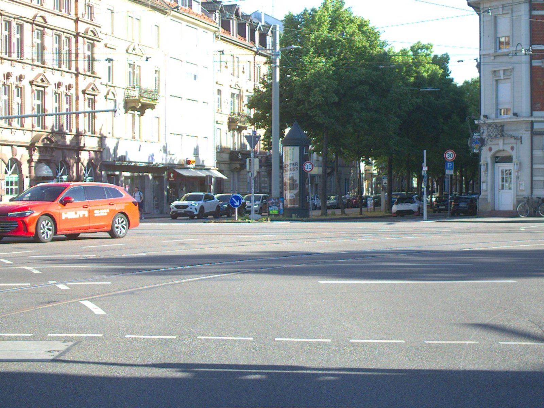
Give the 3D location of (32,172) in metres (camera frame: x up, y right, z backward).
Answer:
(1.81, -13.80, -67.13)

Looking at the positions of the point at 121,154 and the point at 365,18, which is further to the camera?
the point at 121,154

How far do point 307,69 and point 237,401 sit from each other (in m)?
61.7

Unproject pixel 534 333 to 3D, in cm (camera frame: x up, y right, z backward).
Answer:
(-130, 266, -1179)

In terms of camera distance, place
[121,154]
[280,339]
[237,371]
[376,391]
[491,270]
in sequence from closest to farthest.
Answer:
[376,391]
[237,371]
[280,339]
[491,270]
[121,154]

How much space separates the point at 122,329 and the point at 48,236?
19.7 m

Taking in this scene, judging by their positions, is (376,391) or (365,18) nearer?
(376,391)

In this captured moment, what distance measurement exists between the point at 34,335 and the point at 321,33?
194 ft

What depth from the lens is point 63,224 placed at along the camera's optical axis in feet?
92.8

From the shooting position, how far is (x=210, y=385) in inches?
336

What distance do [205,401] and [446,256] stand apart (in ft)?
49.6

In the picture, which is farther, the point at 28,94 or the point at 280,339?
the point at 28,94

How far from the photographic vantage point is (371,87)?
68.1 meters

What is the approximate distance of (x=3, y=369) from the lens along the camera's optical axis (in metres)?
8.81

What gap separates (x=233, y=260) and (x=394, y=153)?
5829cm

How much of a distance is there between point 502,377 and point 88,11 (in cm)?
6718

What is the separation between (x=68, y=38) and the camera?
71589mm

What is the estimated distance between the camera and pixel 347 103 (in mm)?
70439

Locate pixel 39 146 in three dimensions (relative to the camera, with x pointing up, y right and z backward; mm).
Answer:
(3325, -13490, -67624)

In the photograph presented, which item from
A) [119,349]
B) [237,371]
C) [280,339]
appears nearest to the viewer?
[237,371]

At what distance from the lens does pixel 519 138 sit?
5824 centimetres

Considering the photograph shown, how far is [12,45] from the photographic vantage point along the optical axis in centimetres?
6444

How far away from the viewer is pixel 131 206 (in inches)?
1193
